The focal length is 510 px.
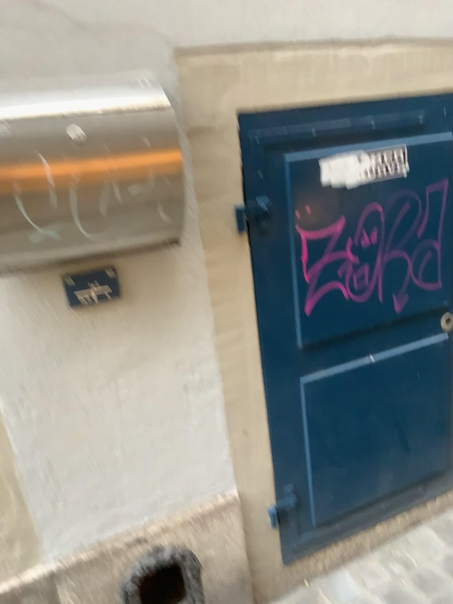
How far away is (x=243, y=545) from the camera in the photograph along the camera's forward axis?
4.65 feet

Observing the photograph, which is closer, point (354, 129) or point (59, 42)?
point (59, 42)

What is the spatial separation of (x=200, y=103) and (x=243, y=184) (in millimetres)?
195

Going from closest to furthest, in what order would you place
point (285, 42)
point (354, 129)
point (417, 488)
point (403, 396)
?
point (285, 42)
point (354, 129)
point (403, 396)
point (417, 488)

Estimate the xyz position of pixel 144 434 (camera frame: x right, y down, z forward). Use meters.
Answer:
(-0.20, 0.32, 1.22)

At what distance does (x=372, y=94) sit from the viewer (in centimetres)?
123

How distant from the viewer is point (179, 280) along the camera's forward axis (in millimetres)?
1150

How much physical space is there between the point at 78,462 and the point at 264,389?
0.49m

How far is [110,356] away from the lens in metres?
1.13

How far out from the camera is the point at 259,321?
126cm

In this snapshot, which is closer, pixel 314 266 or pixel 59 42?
pixel 59 42

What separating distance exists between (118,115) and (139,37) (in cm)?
19

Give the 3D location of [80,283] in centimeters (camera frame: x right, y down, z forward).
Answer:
(-31, -4, 105)

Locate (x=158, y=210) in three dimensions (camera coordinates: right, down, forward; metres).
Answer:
(-0.14, -0.18, 0.99)

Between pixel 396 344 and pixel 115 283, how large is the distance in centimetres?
84

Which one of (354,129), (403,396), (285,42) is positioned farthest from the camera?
(403,396)

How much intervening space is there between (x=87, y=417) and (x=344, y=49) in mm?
1035

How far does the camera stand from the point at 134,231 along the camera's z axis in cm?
101

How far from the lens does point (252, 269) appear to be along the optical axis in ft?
4.00

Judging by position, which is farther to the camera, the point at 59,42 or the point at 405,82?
the point at 405,82

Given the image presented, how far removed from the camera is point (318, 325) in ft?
4.36

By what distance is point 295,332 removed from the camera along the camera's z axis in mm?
1308

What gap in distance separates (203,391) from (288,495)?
45 centimetres
